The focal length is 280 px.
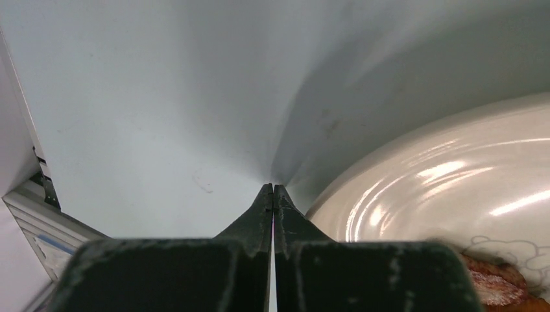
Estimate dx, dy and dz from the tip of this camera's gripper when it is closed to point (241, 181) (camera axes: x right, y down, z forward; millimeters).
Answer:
(-19, -4, 17)

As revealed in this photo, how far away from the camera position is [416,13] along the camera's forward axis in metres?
0.09

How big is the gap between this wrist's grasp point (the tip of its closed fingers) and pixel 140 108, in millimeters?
87

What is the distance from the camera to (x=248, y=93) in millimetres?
126

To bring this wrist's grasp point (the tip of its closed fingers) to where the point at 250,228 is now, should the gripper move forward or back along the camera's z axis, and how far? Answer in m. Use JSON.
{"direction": "back", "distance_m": 0.062}

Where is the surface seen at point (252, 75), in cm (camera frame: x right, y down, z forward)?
(-1.0, -3.5, 12.0)

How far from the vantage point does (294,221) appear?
3.68 inches

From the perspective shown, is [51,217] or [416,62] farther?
[51,217]

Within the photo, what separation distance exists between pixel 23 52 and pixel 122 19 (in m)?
0.08

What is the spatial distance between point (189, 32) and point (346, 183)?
0.10 metres

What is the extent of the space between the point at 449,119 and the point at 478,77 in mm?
17

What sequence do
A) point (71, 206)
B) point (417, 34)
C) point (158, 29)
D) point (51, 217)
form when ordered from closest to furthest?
point (417, 34), point (158, 29), point (71, 206), point (51, 217)

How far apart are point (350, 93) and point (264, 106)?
0.128 ft

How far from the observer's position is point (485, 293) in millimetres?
125

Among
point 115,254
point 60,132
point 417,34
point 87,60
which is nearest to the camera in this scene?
point 115,254

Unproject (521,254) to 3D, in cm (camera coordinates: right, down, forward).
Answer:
(10.3, 4.1, 11.7)

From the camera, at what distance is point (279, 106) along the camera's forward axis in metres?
0.13

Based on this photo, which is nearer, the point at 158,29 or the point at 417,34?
the point at 417,34

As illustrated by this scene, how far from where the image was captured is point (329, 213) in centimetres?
13.9

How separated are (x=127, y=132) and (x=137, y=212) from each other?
0.296 feet

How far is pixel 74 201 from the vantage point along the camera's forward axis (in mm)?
254

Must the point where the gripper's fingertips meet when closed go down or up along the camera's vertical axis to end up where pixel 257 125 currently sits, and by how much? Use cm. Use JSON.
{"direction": "up", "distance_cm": 3.4}

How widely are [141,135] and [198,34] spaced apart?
82 millimetres

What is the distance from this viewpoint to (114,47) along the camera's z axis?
13.3 centimetres

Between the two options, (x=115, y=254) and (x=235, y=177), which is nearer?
(x=115, y=254)

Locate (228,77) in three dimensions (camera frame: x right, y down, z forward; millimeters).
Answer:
(-22, -35, 125)

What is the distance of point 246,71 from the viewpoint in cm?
12.0
